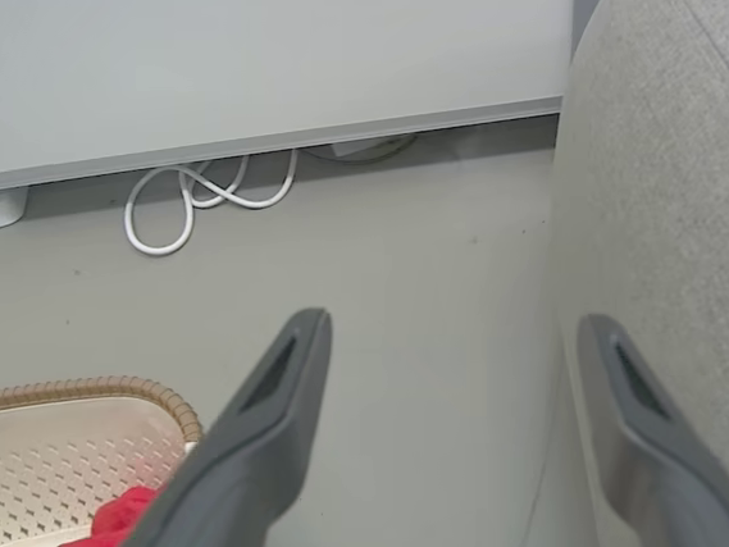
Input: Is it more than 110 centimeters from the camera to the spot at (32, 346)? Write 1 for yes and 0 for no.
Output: 0
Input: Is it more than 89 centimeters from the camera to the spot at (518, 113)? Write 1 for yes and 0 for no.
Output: 0
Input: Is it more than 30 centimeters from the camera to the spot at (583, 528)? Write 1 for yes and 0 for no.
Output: 1
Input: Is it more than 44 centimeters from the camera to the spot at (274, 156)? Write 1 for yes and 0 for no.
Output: 1
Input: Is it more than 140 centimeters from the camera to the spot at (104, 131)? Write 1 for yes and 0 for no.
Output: 0
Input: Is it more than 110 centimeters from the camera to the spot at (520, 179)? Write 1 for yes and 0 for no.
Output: 0
